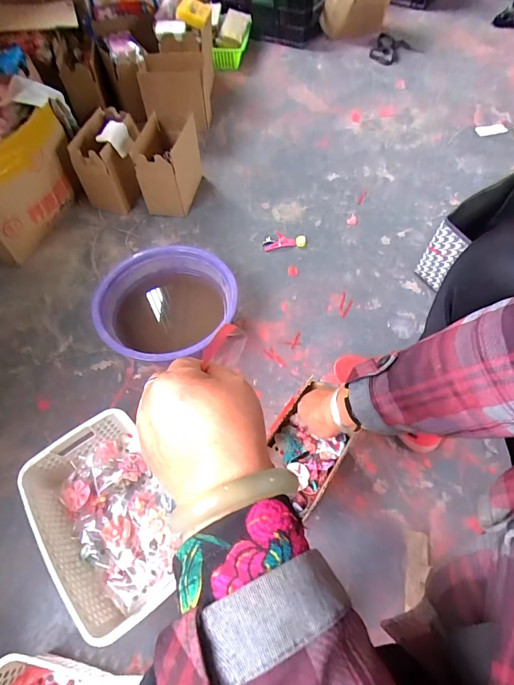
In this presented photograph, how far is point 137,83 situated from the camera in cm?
120.8

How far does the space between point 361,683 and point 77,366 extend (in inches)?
31.79

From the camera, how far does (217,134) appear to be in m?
1.300

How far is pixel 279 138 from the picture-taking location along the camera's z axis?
1274mm

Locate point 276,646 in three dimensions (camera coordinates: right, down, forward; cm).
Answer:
(0.8, 12.4, 15.2)

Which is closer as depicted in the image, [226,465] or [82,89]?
[226,465]

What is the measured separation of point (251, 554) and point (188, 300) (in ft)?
2.631

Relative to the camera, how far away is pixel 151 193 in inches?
40.71

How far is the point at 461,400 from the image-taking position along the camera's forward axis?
13.30 inches

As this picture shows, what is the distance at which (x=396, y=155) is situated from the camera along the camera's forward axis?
1.219 meters

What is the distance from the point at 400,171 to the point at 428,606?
1187mm

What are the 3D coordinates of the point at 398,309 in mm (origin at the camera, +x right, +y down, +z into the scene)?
(333, -77, 879)

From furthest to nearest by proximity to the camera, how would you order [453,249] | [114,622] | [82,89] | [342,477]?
[82,89], [453,249], [342,477], [114,622]

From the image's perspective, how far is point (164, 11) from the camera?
1.295 metres

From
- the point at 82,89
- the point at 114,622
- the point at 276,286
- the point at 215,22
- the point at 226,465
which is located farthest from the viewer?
the point at 215,22

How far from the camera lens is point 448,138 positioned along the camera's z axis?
49.49 inches

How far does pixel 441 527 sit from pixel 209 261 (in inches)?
27.13

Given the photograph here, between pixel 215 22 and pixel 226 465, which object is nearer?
pixel 226 465

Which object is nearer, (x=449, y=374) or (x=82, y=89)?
(x=449, y=374)

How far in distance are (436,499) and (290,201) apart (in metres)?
0.858

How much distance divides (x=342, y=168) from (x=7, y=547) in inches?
49.58

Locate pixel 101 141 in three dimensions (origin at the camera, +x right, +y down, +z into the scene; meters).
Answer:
(-0.414, -0.534, 0.993)

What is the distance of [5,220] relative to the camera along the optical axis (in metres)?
0.914
